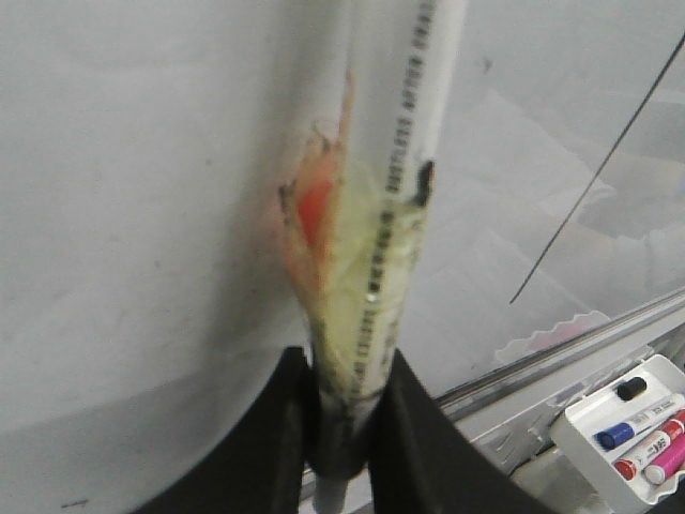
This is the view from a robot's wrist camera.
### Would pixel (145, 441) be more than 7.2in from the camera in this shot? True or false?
false

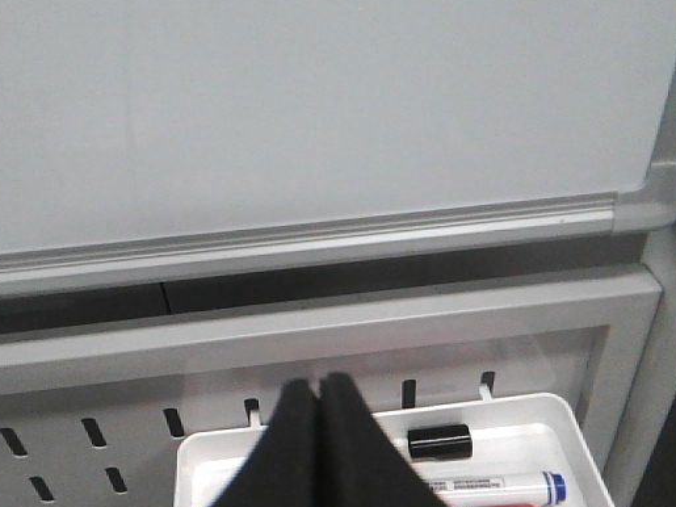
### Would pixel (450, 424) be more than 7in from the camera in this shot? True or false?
true

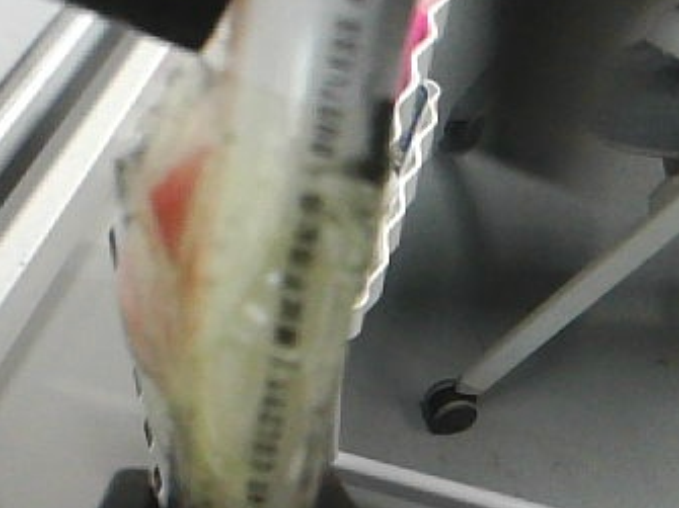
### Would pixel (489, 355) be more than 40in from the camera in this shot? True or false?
true

